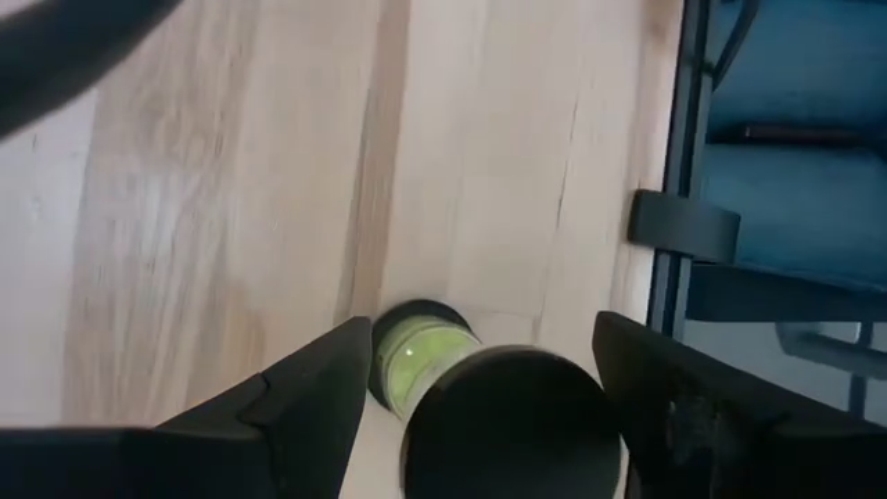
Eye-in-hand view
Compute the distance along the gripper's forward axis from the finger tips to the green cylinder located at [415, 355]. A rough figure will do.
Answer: Estimated 0.03 m.
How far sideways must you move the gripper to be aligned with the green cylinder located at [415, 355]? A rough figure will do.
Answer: It's 0.02 m left.
